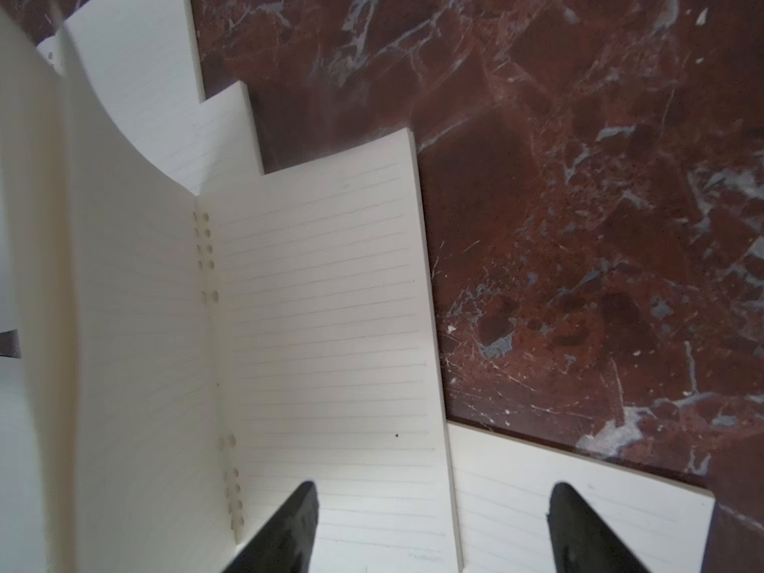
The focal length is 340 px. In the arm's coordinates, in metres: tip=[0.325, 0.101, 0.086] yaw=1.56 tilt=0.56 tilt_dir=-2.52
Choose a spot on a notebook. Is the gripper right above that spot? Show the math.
Notebook: pixel (229, 334)
Where the gripper would land: (490, 407)
Gap right in the picture ≈ -0.171 m
Gap up in the picture ≈ 0.026 m
Picture right, in the arm's axes = (cos(yaw), sin(yaw)) = (cos(1.56), sin(1.56)) = (0.011, 1.000)
Picture up, in the arm's axes = (-sin(yaw), cos(yaw)) = (-1.000, 0.011)
Move = gap right * picture right + gap up * picture up = -0.171 * (0.011, 1.000) + 0.026 * (-1.000, 0.011) = (-0.028, -0.171) m
Goal = tip + move = (0.325, 0.101) + (-0.028, -0.171) = (0.297, -0.070) m
Length of the move = sqrt((-0.028)^2 + (-0.171)^2) = 0.173 m
Lined up (within 0.02 m)? 0.173 >= 0.02, so no
